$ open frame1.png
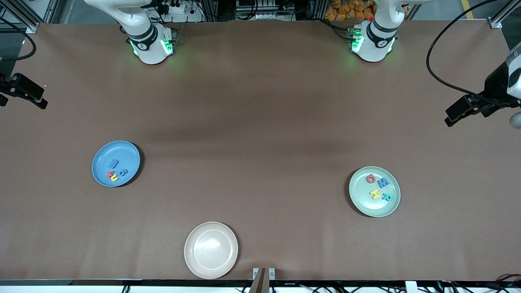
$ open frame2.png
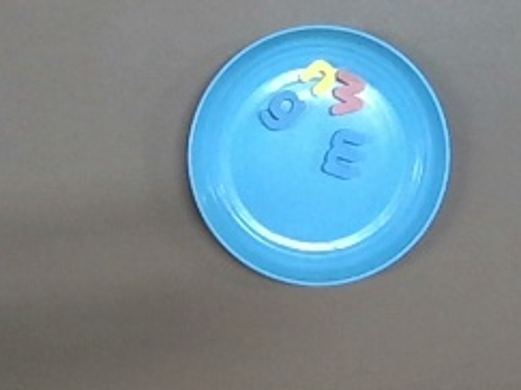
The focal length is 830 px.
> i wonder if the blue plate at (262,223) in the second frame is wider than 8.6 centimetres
Yes
